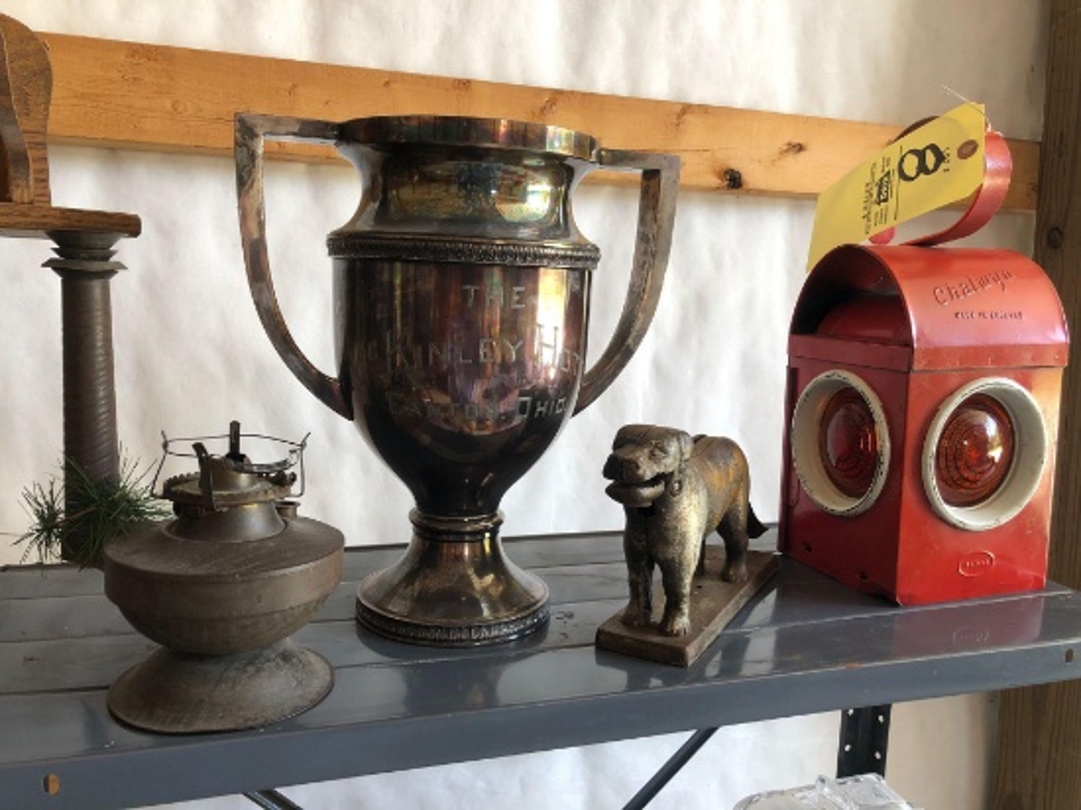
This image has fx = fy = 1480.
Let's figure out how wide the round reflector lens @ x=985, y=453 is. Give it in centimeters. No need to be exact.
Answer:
About 9 cm
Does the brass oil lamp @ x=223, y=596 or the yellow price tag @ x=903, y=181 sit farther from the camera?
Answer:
The yellow price tag
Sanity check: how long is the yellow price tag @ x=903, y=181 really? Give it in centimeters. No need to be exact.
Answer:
About 12 cm
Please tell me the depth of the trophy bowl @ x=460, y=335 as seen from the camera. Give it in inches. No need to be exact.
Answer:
About 29 in
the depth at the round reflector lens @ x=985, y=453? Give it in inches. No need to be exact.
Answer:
About 34 in
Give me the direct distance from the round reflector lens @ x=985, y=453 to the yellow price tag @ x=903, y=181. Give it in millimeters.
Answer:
About 168 mm
